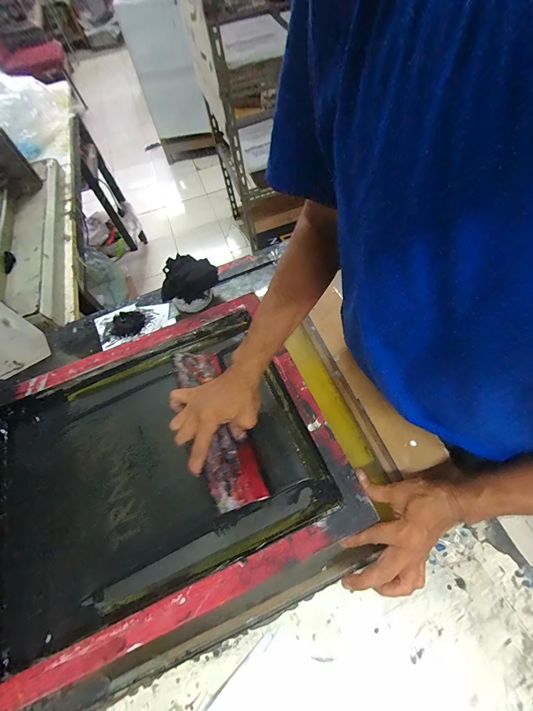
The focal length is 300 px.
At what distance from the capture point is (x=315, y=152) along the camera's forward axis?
31.6 cm

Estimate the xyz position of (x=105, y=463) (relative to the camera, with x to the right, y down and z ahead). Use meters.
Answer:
(-0.247, 0.166, 0.463)

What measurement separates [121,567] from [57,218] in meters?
0.87

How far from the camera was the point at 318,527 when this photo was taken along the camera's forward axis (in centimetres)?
37.4

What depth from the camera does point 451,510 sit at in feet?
1.17

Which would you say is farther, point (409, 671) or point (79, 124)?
point (79, 124)

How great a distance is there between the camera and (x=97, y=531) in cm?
41.5

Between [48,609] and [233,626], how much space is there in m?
0.23

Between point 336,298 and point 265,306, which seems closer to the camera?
point 265,306

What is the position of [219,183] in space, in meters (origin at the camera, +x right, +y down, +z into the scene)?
(-0.309, -1.120, 1.960)

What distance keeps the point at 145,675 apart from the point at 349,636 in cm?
24.1

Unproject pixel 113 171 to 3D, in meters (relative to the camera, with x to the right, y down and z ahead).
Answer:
(-1.078, -1.295, 2.129)

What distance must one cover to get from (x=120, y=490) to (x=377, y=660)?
1.259 feet

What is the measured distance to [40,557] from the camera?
395 millimetres

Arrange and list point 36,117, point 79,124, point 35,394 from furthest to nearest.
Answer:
point 79,124, point 36,117, point 35,394

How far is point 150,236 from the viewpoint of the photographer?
179.3cm

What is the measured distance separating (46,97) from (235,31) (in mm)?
676

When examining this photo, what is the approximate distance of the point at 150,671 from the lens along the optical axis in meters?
0.35

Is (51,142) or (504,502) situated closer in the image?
(504,502)

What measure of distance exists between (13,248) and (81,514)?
0.63 metres

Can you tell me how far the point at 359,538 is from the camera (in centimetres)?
37.0

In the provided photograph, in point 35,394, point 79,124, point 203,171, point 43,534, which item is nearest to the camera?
point 43,534

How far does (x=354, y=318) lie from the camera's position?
0.35m
